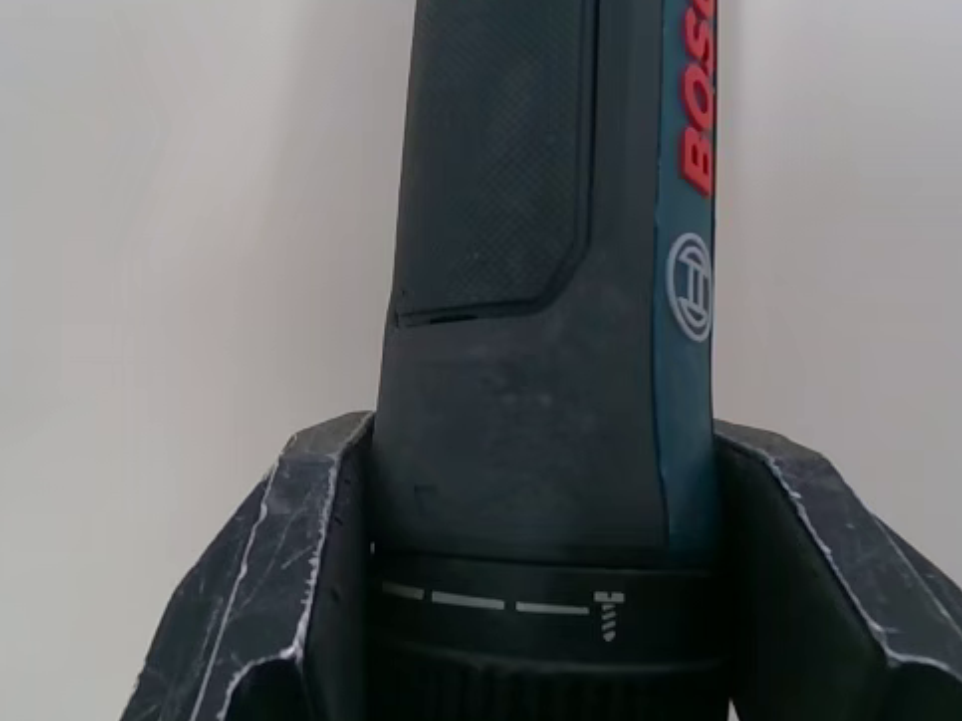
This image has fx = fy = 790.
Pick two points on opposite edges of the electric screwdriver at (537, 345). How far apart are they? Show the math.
Physical size: about 3.4 cm
Edge pixels: (385, 345), (710, 345)
Size in pixels = 710 - 385 = 325 px
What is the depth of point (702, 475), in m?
0.076
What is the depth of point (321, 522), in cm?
6.7
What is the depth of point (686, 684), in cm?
7.3
